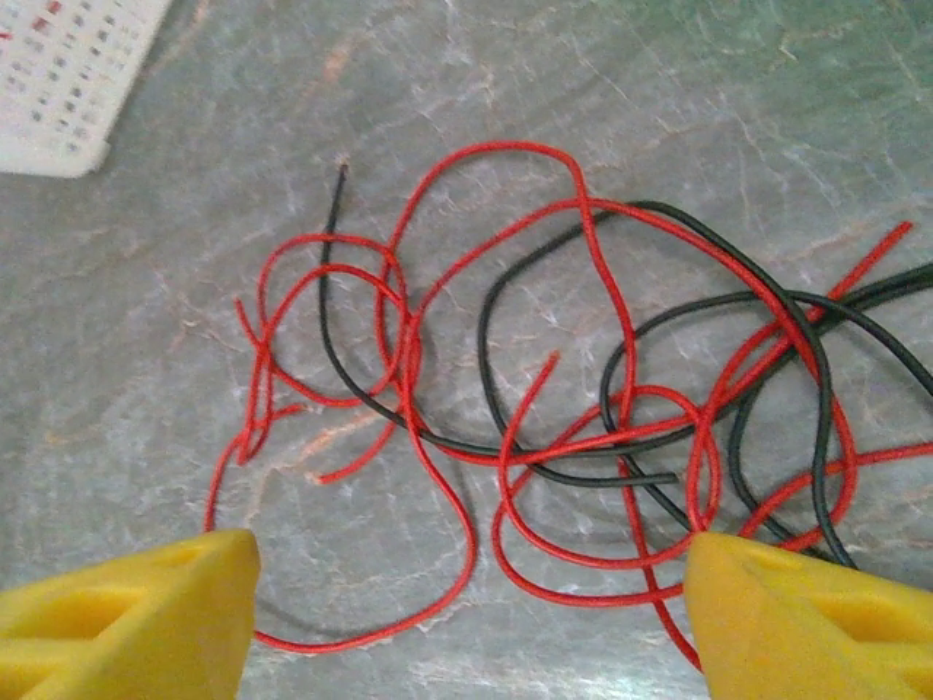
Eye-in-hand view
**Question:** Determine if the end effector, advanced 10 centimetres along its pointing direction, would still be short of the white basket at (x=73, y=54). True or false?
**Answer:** True.

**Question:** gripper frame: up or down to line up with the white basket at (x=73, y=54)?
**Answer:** Up.

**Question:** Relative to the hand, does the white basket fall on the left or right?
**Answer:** Left.

